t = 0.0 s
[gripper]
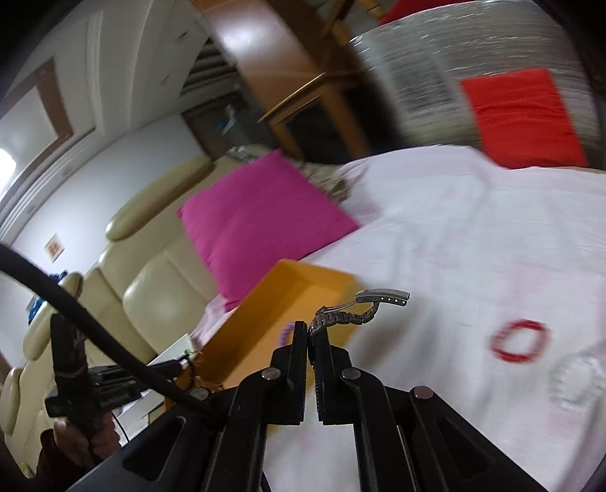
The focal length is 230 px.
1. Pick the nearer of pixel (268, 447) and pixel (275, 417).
pixel (275, 417)
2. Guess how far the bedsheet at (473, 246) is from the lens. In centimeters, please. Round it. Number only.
30
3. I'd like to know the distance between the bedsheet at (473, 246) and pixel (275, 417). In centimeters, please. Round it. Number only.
37
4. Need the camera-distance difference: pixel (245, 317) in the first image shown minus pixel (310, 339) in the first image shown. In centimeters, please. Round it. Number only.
31
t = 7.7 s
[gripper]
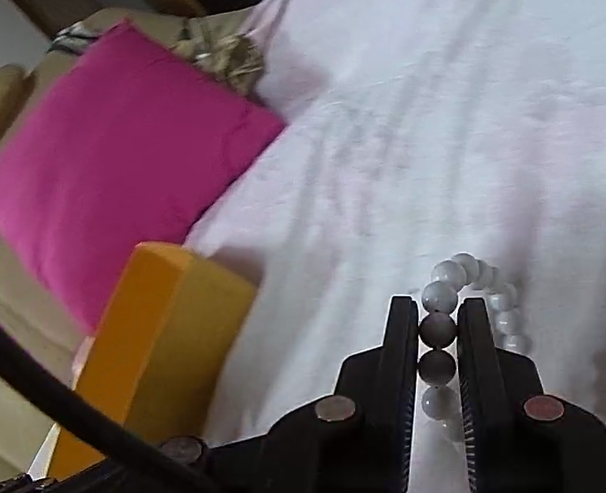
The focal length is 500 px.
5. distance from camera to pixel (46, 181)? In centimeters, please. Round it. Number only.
62
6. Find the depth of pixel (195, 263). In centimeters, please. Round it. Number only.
34
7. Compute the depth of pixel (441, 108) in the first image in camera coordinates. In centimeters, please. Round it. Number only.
67
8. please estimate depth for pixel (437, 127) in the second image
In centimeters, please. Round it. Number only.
33
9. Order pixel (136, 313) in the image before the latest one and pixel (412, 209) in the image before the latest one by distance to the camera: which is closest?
pixel (412, 209) in the image before the latest one
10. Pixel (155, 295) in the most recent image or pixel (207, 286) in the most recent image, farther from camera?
pixel (155, 295) in the most recent image
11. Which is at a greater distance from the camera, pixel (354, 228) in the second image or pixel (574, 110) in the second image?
pixel (354, 228) in the second image
